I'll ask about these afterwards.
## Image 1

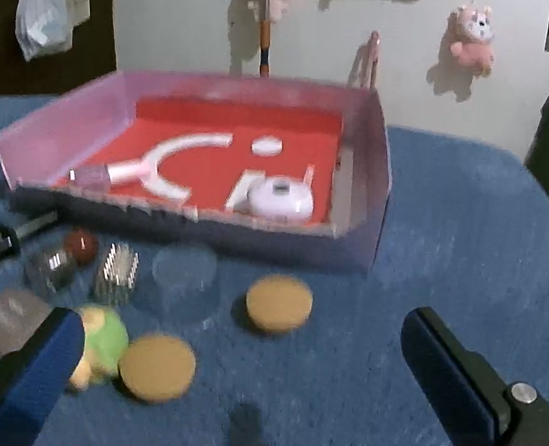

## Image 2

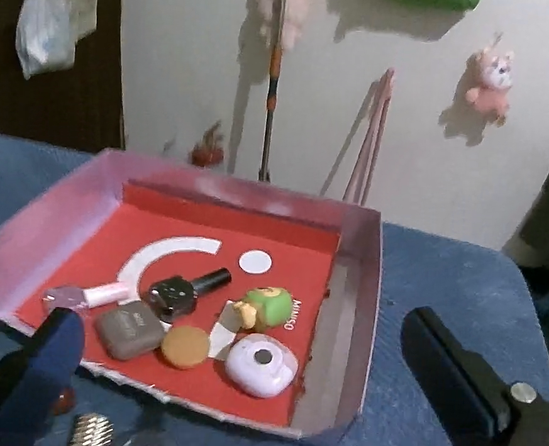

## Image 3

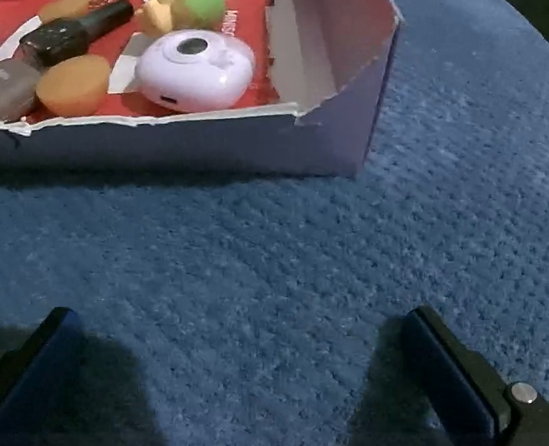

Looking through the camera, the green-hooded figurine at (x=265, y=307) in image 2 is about 29.9 cm away.
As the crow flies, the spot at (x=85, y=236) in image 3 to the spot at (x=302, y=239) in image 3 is 7.8 cm.
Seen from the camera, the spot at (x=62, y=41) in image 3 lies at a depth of 17.2 cm.
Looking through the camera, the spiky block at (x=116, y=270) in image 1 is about 21.7 cm away.
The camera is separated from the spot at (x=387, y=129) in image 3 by 16.6 cm.
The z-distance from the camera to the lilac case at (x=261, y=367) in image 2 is 26.5 cm.
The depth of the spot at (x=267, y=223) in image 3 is 13.5 cm.
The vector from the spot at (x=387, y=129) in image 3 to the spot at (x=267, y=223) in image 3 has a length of 7.5 cm.
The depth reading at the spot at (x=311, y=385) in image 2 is 28.5 cm.
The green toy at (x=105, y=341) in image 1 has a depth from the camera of 16.6 cm.
